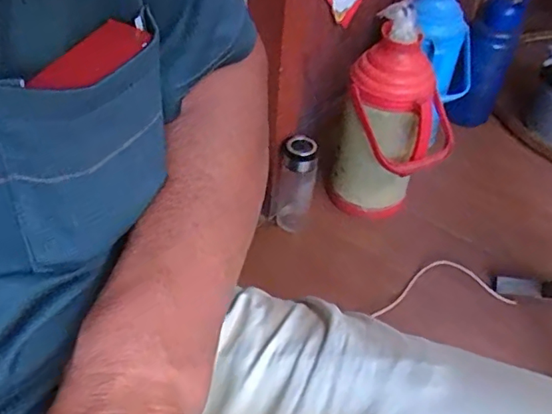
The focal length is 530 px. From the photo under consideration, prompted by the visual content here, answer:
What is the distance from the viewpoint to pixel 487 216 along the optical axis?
50.06 inches

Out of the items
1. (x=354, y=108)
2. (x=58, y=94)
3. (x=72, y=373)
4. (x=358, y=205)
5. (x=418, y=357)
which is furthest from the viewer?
(x=358, y=205)

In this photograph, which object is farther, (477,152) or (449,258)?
(477,152)

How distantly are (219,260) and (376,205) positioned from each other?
2.599 feet

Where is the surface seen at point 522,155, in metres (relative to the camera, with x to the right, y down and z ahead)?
(0.596, -0.126, 1.285)

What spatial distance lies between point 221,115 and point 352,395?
184 mm

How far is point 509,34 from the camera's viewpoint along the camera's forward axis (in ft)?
3.84

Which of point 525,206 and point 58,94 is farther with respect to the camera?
point 525,206

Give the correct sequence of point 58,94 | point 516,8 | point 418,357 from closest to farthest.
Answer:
point 58,94
point 418,357
point 516,8

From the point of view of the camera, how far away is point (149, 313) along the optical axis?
0.744ft

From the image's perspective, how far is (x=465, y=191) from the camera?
4.410 feet

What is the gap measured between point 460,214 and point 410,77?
21.75 inches

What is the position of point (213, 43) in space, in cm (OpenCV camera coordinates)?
(-3.6, -9.5, 30.4)

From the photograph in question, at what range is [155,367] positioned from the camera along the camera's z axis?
0.713 feet

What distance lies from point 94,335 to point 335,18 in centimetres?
91.0

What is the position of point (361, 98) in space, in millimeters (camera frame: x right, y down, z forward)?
(145, -186, 897)

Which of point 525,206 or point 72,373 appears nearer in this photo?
point 72,373

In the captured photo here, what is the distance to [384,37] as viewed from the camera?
86.6 centimetres

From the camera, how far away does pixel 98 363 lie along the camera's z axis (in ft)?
0.69

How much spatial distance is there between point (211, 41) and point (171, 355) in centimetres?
17.7

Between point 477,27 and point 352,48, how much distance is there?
277 mm

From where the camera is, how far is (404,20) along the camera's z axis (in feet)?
2.76

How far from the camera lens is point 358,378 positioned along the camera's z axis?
0.32m
